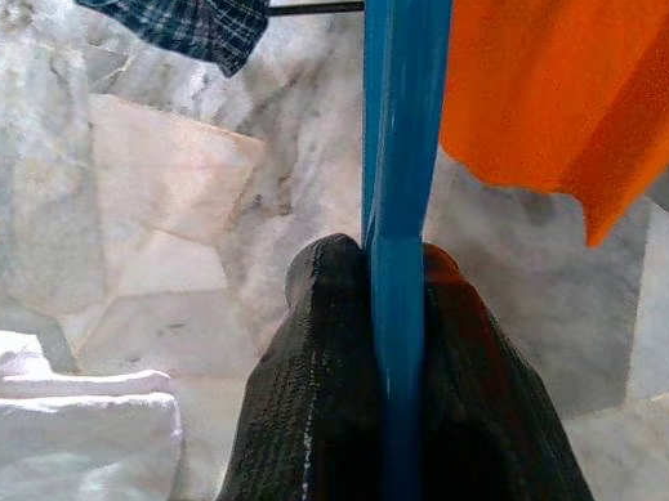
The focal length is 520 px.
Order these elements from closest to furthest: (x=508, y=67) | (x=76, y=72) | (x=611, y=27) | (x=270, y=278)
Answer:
1. (x=611, y=27)
2. (x=508, y=67)
3. (x=270, y=278)
4. (x=76, y=72)

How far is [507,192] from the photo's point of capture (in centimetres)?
80.8

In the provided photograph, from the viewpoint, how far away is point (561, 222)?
791mm

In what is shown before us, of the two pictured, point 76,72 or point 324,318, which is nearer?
point 324,318

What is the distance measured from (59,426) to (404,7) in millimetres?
696

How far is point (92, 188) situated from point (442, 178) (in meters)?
0.55

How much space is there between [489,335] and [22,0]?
1.22m

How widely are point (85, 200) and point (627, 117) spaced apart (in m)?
0.75

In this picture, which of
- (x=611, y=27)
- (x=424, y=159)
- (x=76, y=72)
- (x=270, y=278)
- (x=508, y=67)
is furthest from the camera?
(x=76, y=72)

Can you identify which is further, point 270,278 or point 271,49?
point 271,49

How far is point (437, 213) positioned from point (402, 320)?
74.6 cm

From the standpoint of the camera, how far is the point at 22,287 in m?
0.76

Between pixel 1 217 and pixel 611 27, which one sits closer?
pixel 611 27

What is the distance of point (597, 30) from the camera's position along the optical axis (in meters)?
0.48

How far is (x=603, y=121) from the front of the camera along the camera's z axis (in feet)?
1.81

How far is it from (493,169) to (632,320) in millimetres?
300

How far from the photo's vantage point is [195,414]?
68.5 cm

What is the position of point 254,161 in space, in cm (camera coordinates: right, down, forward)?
(-12.8, -14.2, 83.8)

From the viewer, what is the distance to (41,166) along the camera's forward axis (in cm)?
84.1

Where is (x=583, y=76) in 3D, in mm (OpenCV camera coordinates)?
(250, -174, 521)

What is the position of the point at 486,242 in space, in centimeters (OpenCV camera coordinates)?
(22.6, -1.1, 77.5)

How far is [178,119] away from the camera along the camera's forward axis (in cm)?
87.6

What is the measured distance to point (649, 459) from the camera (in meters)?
0.67
